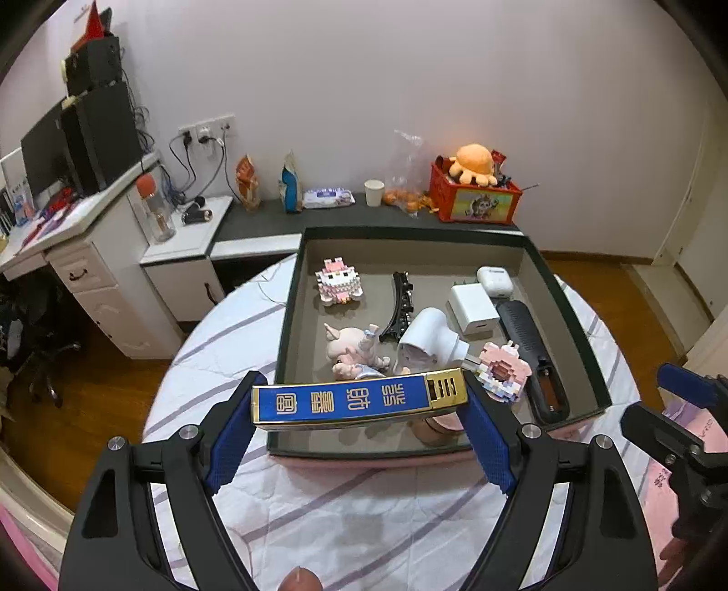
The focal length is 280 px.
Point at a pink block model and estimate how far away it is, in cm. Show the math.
Pixel: (340, 284)
Edges: (318, 285), (359, 276)
Apparent size = sqrt((359 - 318)^2 + (285 - 276)^2) = 42 px
Real size ≈ 4.3 cm
Depth = focal length * real size / apparent size = 280 * 4.3 / 42 = 28.7 cm
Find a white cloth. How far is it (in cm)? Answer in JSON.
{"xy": [362, 528], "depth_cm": 15.6}
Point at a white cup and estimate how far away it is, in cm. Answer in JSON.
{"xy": [375, 187], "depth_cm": 99.3}
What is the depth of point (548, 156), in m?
0.99
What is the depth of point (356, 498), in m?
0.17
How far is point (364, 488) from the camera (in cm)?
17.9
